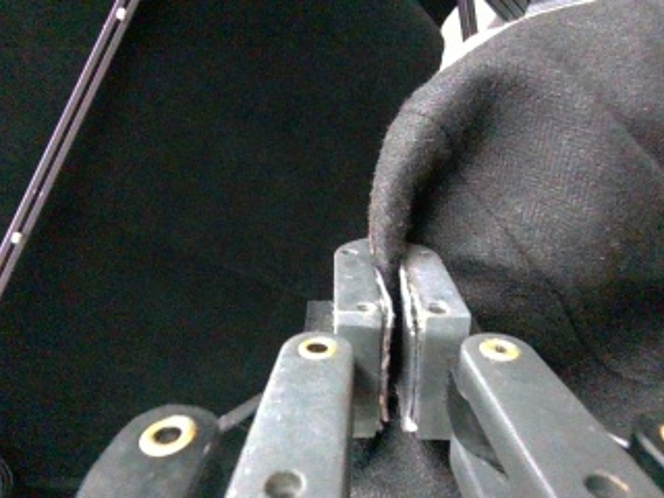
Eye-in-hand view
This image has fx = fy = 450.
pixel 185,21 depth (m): 1.08
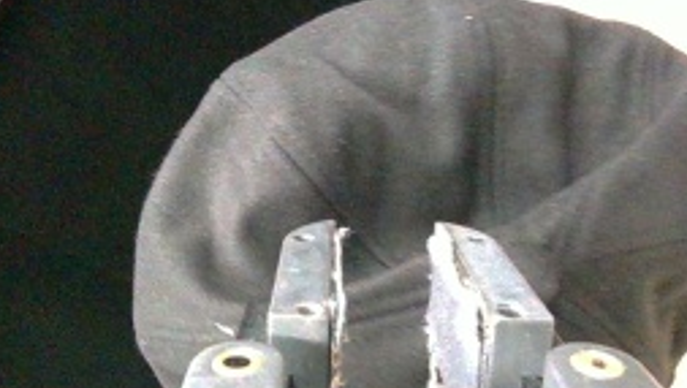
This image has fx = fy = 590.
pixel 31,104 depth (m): 1.10
